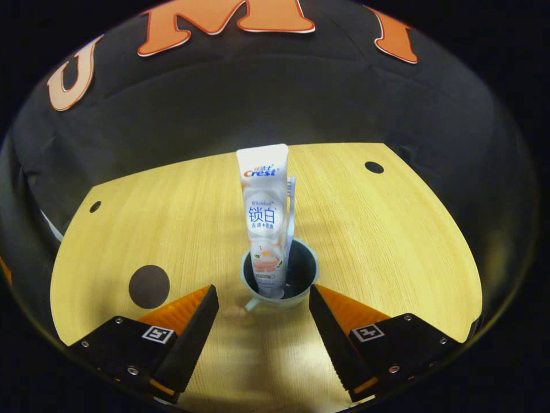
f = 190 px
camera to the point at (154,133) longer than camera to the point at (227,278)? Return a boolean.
True

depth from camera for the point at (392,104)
It's about 0.344 meters away.

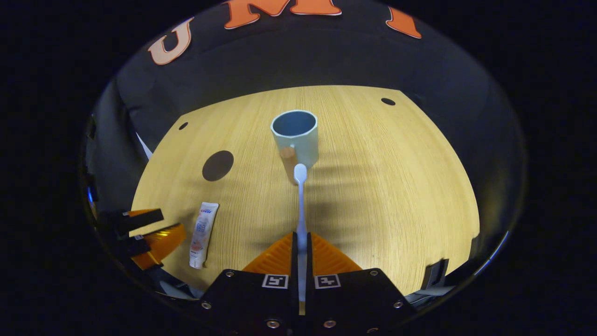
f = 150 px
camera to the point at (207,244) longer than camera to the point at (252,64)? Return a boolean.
False

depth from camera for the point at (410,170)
It's about 0.256 meters away.

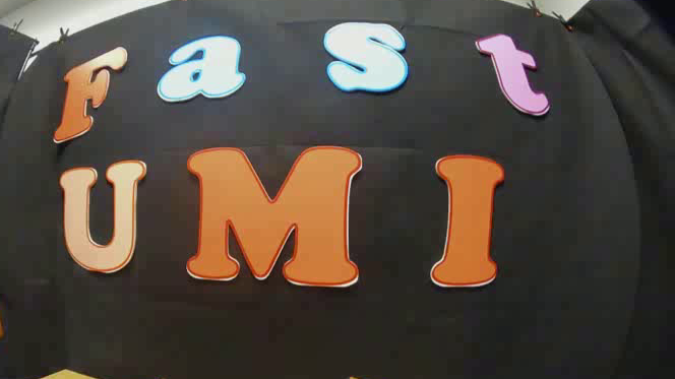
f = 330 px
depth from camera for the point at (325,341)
It's about 0.598 meters away.

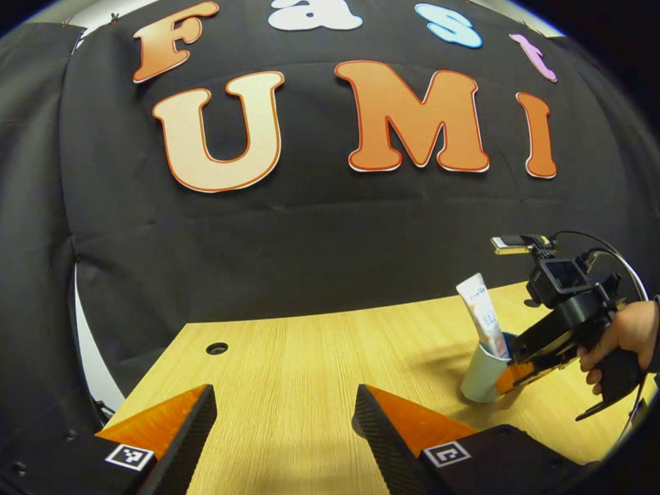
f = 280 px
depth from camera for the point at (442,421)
It's about 0.091 meters away.

